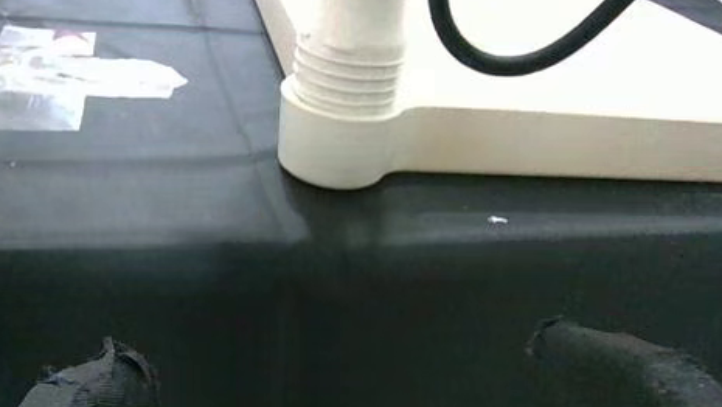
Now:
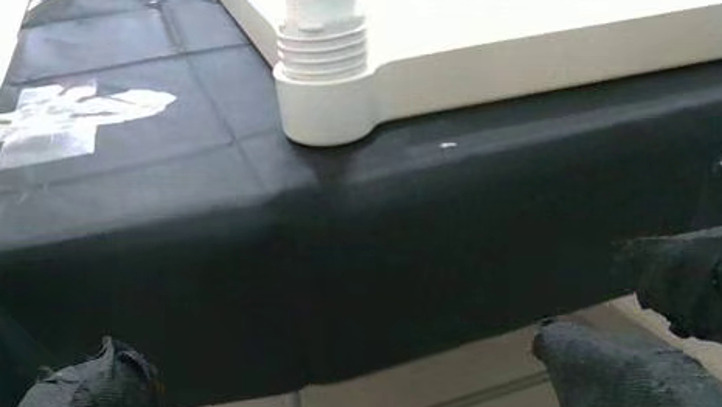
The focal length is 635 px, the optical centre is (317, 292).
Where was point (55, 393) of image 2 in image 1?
on the gripper
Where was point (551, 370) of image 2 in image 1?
on the gripper
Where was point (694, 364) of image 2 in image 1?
on the gripper
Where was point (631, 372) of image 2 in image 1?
on the gripper
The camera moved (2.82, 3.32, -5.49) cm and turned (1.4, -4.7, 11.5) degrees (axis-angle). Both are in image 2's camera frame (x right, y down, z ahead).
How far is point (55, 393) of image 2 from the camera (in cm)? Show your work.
Match in image 1: it moves with the camera, so can't triangulate
Estimated depth ~ 8.2 cm
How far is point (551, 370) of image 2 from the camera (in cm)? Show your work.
Match in image 1: it moves with the camera, so can't triangulate
Estimated depth ~ 10.2 cm
